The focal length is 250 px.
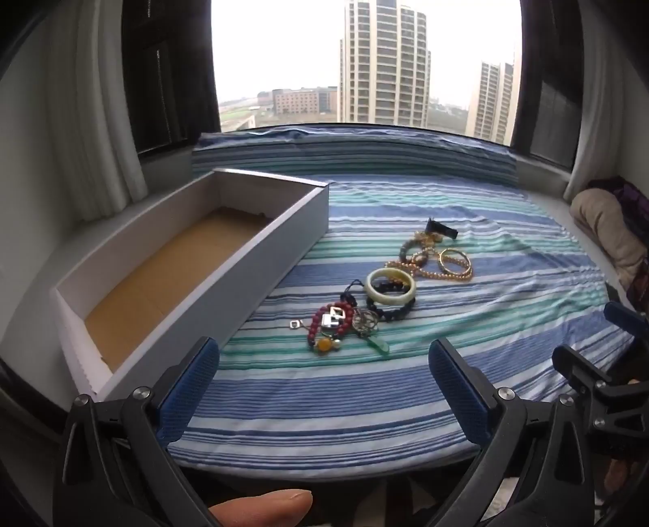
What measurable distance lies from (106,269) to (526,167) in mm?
1421

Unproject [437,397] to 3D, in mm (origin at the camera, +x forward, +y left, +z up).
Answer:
(252, -139, -155)

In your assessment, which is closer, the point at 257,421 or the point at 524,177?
the point at 257,421

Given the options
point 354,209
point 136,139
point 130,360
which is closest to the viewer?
point 130,360

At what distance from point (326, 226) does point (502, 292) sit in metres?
0.367

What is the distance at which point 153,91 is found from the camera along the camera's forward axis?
0.606 meters

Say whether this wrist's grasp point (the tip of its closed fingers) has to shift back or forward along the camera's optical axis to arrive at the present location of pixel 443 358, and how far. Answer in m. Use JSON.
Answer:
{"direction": "back", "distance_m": 0.034}

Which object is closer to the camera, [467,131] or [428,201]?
[428,201]

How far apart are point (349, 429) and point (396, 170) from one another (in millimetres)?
751

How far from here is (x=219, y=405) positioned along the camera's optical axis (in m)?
0.247

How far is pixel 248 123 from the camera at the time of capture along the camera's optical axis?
0.799 meters

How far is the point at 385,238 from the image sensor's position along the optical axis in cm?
48.6

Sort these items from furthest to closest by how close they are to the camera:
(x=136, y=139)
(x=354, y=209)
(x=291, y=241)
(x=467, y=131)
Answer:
(x=467, y=131), (x=136, y=139), (x=354, y=209), (x=291, y=241)

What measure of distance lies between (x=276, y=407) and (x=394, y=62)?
1.070m

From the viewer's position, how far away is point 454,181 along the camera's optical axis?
2.367ft

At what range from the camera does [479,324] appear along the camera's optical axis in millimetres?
324

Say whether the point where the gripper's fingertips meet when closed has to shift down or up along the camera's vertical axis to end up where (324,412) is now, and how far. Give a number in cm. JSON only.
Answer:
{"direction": "down", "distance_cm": 12.6}

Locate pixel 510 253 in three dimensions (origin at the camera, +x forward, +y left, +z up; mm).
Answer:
(449, -425, 35)

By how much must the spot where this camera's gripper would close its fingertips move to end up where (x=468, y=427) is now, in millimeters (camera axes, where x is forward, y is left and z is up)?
(-64, -54, -24)

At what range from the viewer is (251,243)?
31.5 centimetres

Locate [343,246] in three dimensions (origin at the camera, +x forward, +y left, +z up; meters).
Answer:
(0.469, -0.040, 0.041)

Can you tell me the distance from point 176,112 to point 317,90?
542 millimetres

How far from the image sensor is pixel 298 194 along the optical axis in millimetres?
470

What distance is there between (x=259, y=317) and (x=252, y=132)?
651 mm

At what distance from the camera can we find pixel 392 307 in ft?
1.178

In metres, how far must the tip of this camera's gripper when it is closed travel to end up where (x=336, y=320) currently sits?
0.208
